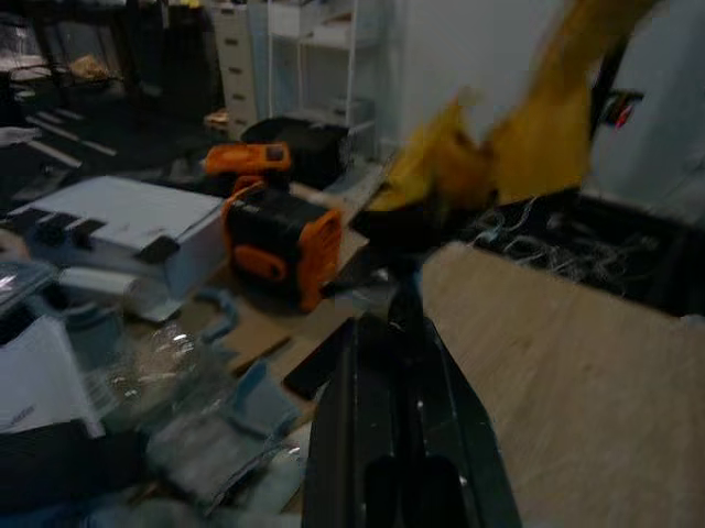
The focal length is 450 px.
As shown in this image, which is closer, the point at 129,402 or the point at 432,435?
the point at 432,435

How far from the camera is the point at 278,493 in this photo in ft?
0.75

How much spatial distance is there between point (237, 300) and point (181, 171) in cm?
21.6

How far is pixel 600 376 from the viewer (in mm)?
320

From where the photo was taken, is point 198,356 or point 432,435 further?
point 198,356

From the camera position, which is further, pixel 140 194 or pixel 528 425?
pixel 140 194

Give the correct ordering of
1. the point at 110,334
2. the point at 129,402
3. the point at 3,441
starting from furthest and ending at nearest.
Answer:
the point at 110,334
the point at 129,402
the point at 3,441

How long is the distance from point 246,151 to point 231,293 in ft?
0.50

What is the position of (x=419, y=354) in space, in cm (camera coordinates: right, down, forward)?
(1.1, 1.6, 7.9)

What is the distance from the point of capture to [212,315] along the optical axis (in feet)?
1.17

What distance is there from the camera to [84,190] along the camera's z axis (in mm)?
431

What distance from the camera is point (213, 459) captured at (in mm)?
230

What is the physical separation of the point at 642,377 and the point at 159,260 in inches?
14.61

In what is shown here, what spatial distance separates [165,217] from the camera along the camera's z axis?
15.32 inches

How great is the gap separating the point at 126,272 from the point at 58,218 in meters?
0.09

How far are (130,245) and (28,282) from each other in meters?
0.07

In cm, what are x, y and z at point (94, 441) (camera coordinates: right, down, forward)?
(-9.3, 6.3, 15.6)

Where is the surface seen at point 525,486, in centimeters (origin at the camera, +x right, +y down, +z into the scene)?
(9.6, 12.7, 24.9)

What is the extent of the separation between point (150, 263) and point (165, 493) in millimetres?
182

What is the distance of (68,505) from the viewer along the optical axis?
0.541 ft

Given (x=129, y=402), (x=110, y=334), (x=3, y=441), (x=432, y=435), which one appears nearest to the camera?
(x=432, y=435)

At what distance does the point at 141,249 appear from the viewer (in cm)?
34.8

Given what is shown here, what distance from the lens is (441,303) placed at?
0.38 m
